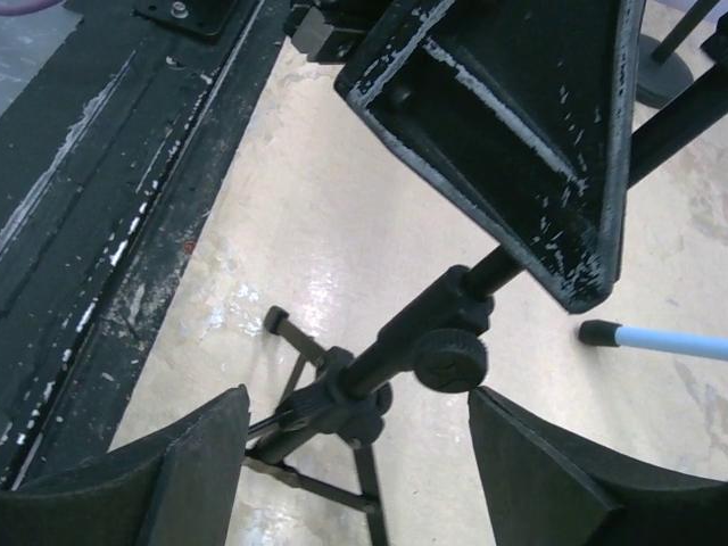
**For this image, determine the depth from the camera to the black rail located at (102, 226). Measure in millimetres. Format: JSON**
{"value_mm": 313}

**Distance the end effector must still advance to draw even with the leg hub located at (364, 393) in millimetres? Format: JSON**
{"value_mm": 23}

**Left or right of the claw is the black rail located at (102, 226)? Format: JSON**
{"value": "left"}

